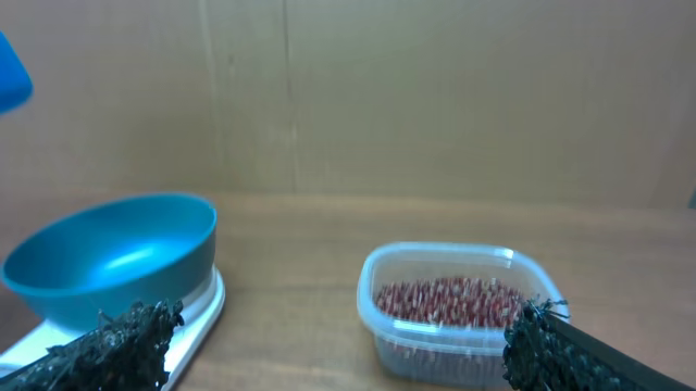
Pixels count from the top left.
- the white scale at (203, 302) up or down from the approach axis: Down.
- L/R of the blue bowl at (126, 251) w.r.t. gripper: Left.
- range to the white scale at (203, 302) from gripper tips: 282 mm.
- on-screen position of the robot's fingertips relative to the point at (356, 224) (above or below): Below.
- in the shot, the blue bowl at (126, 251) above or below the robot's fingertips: Above.
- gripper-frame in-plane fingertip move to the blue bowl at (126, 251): Left: 242 mm, then down: 146 mm.
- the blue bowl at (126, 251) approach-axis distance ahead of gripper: 250 mm.
